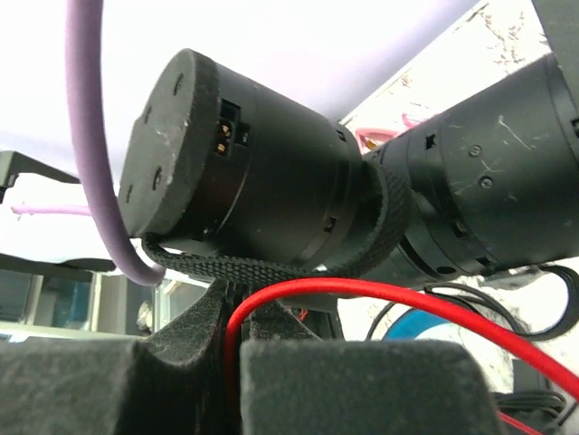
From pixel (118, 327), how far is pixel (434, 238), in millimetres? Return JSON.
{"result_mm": 2372}
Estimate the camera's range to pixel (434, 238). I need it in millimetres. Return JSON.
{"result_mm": 126}
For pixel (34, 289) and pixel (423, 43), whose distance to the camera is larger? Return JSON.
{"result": "pixel (34, 289)"}
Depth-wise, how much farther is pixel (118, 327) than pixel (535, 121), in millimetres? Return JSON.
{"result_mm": 2072}
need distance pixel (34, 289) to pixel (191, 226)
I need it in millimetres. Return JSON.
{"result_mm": 2195}
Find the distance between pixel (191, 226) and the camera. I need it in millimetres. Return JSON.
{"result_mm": 97}
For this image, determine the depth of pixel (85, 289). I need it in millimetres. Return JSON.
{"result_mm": 2085}
